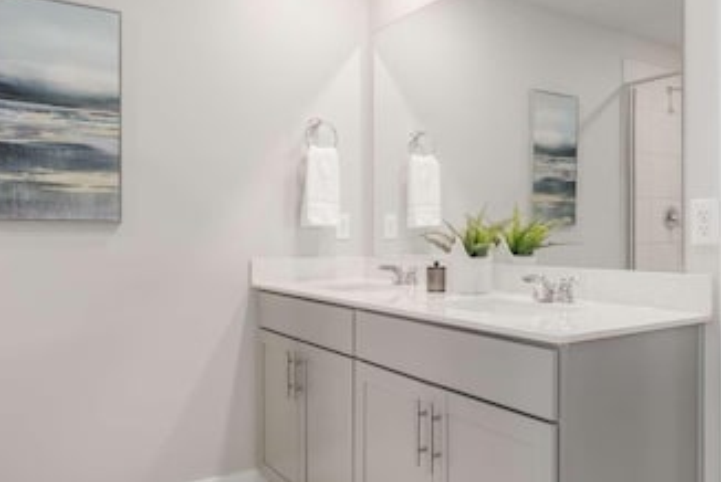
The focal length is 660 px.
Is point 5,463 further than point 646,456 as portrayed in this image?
Yes

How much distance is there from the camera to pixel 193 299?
2.82m

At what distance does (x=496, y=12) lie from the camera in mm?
2383

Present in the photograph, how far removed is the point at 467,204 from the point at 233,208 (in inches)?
39.8

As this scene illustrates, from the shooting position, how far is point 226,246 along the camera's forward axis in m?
2.88

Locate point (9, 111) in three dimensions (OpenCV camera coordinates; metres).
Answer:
(-1.20, -0.46, 2.47)

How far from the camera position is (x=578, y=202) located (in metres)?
2.10

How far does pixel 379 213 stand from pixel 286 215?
1.39 feet

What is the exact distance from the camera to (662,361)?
4.99 feet

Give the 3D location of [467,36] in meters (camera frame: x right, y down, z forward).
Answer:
(0.43, -0.80, 2.54)

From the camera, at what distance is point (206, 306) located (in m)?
2.85

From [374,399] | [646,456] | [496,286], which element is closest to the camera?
[646,456]

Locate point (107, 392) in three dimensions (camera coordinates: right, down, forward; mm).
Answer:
(-947, 576, 2670)

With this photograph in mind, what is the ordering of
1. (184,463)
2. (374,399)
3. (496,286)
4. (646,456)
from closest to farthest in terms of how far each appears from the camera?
(646,456) → (374,399) → (496,286) → (184,463)

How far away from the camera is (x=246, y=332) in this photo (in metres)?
2.94

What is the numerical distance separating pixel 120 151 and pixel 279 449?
4.32 ft

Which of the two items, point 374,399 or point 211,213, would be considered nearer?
point 374,399

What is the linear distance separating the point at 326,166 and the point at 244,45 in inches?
24.4

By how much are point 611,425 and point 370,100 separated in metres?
2.11

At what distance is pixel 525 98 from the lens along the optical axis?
7.55 feet

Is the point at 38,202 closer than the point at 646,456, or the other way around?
the point at 646,456

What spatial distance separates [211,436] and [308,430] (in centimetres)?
62

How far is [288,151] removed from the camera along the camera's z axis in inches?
118
